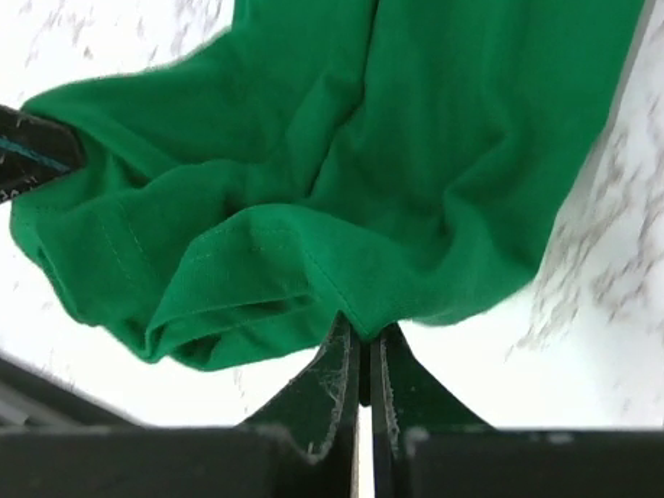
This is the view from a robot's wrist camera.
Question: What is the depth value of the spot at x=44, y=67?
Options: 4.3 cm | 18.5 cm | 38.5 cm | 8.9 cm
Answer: 38.5 cm

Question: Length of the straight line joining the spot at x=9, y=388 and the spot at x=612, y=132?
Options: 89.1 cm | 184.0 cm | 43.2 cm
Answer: 43.2 cm

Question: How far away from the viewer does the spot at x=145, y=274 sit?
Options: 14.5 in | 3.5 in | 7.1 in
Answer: 7.1 in

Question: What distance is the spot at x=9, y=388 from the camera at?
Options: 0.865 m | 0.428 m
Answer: 0.428 m

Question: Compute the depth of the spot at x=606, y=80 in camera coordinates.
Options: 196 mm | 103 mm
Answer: 196 mm

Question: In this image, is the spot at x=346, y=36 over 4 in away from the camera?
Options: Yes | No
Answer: Yes

